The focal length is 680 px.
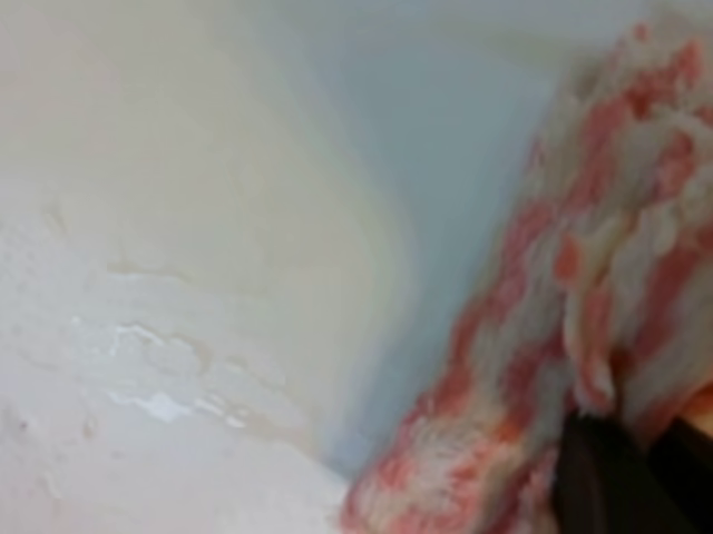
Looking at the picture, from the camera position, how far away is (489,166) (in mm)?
132

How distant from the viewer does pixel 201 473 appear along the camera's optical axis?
0.169 meters

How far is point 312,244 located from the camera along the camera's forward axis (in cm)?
14.5

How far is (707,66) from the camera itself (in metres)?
0.108

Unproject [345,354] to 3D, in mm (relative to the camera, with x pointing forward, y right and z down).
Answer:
(150, 0, 15)

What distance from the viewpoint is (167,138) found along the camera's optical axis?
14.7 centimetres

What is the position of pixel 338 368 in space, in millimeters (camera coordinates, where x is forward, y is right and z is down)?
(151, -1, 18)

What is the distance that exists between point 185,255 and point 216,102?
1.36 inches

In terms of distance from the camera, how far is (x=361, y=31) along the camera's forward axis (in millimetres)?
131

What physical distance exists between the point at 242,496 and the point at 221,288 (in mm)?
53

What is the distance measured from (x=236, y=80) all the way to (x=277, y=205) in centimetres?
2.7

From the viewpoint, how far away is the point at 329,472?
0.159m

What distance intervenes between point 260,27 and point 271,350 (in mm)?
69

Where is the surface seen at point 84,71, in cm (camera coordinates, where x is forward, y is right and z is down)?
(14.9, -5.7, -4.7)

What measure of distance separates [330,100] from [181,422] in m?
0.085

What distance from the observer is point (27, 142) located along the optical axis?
0.158 metres

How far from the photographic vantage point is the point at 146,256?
15.6 centimetres

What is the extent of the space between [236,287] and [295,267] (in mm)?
15

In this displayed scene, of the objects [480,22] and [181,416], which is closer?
[480,22]

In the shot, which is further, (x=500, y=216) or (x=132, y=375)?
(x=132, y=375)
